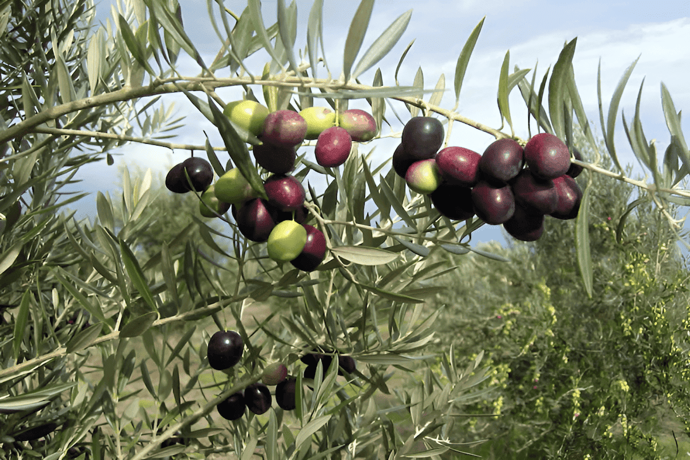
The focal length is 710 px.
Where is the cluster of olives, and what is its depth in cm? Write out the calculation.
Position in the image: (279, 185)
Opposite edges: (204, 216), (362, 110)
Size in the image = √((362 - 204)² + (216 - 110)²) = 190 px
Physical size ≈ 9.2 cm
Depth = focal length × physical size / size in the image = 710 × 9.2 / 190 = 34.4 cm
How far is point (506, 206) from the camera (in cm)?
32.2
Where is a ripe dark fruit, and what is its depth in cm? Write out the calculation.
Position in the image: (535, 192)
Opposite edges: (514, 179), (555, 206)
Size in the image = √((555 - 514)² + (206 - 179)²) = 49 px
Physical size ≈ 2.3 cm
Depth = focal length × physical size / size in the image = 710 × 2.3 / 49 = 33.3 cm
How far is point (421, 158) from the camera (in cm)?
34.2
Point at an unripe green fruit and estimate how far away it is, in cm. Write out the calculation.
Position in the image: (247, 115)
Opposite edges: (225, 106), (263, 121)
Size in the image = √((263 - 225)² + (121 - 106)²) = 41 px
Physical size ≈ 1.9 cm
Depth = focal length × physical size / size in the image = 710 × 1.9 / 41 = 32.9 cm
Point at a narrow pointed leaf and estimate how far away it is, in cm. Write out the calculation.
Position in the image: (466, 58)
Opposite edges: (455, 101), (482, 18)
Size in the image = √((482 - 455)² + (101 - 18)²) = 87 px
Physical size ≈ 3.9 cm
Depth = focal length × physical size / size in the image = 710 × 3.9 / 87 = 31.8 cm
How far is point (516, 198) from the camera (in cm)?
33.4
